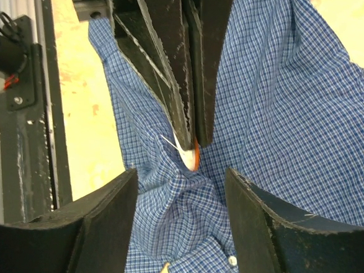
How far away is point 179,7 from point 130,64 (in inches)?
2.25

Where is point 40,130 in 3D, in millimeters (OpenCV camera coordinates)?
(-273, -12, 466)

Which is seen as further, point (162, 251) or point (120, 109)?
point (120, 109)

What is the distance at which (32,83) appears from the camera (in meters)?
0.481

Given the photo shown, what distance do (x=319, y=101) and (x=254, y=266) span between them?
0.313 m

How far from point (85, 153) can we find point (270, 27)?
1.207 feet

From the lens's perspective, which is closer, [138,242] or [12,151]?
[138,242]

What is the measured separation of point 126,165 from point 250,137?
0.203m

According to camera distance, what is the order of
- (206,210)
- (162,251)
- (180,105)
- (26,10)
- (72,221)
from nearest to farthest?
(72,221) < (180,105) < (206,210) < (162,251) < (26,10)

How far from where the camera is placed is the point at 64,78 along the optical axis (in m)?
0.474

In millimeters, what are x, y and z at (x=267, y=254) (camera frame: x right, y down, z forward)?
(26, 36, 72)

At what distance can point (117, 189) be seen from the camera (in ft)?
0.346

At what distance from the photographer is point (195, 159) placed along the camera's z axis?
142 millimetres

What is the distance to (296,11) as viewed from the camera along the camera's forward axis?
32.7 cm

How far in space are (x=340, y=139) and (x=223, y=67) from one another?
19.3 cm

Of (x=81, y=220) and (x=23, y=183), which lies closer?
(x=81, y=220)

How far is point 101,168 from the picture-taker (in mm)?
421

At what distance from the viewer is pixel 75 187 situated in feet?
1.408

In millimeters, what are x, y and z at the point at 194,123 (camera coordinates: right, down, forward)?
(6, -7, 126)

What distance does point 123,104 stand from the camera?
37.3 centimetres

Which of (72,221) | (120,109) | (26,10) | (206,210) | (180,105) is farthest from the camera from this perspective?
(26,10)

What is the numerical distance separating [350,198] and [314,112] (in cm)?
12.0

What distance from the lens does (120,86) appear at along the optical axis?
1.288ft
